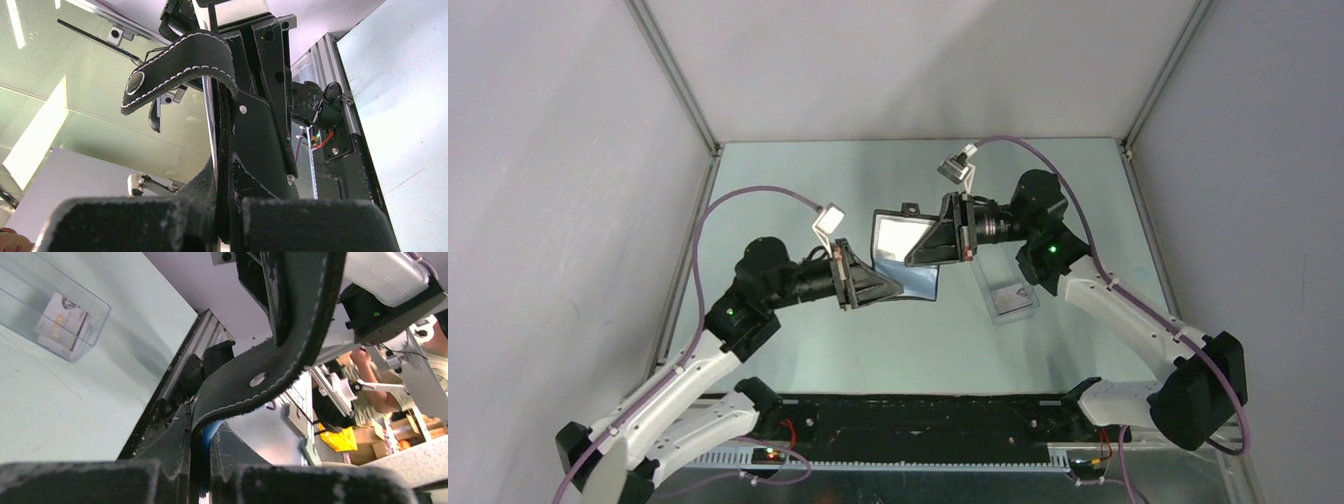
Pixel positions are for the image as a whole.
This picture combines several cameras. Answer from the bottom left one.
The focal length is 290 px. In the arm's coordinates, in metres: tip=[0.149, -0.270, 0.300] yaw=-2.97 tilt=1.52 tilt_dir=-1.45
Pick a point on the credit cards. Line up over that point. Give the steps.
Credit cards: pixel (63, 322)
Spot straight below the gripper: (19, 502)
Offset right in the image ≈ -0.031 m (measured parallel to the ground, though from here the point appears right of the landing spot)
Offset up in the image ≈ 0.251 m
Image right, in the arm's axes = (cos(yaw), sin(yaw)) = (cos(-2.97), sin(-2.97)) = (-0.985, -0.171)
Image up, in the arm's axes = (-sin(yaw), cos(yaw)) = (0.171, -0.985)
Move = offset right × image right + offset up × image up = -0.031 × (-0.985, -0.171) + 0.251 × (0.171, -0.985) = (0.073, -0.242) m
Goal = tip + move = (0.149, -0.270) + (0.073, -0.242) = (0.222, -0.512) m
Distance to move = √(0.073² + (-0.242)²) = 0.253 m
Already lined up (within 0.02 m)? 0.253 ≥ 0.02, so no
